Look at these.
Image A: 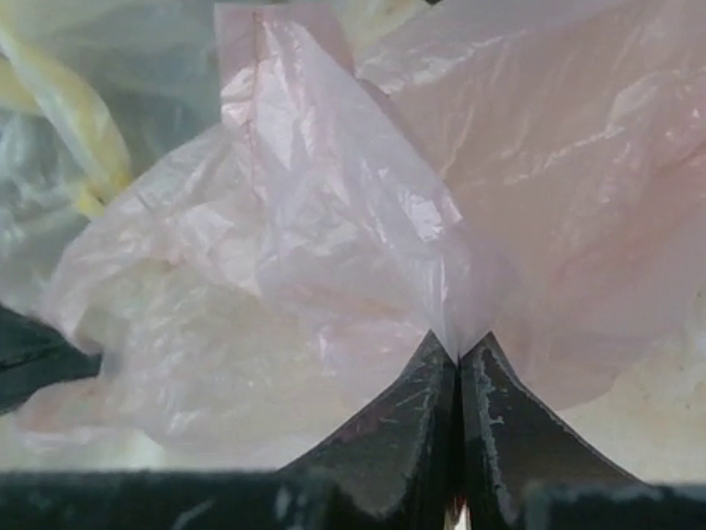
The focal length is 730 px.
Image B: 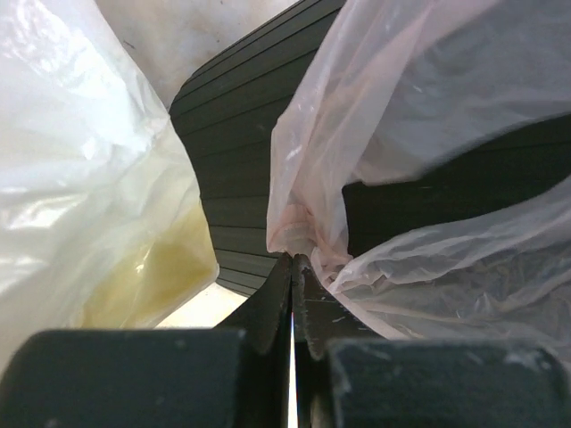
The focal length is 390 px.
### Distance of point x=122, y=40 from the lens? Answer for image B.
220 mm

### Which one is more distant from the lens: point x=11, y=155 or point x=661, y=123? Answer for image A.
point x=11, y=155

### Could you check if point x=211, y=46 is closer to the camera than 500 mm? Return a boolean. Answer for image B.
true

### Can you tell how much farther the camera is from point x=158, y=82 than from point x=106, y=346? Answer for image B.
201 mm

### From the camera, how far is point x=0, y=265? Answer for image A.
572 mm

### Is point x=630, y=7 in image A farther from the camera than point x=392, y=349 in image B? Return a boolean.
true

